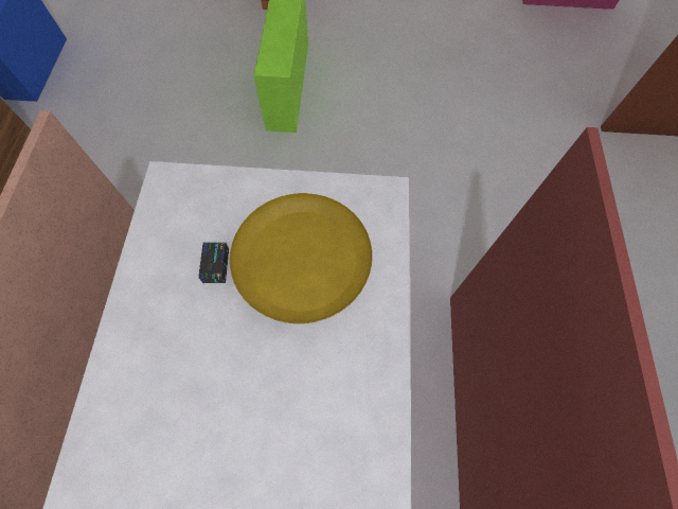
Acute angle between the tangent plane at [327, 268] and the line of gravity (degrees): 90
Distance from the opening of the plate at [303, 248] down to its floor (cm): 2.5
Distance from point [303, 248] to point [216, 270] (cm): 17.3
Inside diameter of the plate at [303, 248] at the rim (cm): 27.4
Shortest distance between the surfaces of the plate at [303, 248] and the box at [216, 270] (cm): 1.0
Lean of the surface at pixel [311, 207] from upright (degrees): 64
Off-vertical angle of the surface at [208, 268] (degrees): 90
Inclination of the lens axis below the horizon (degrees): 66
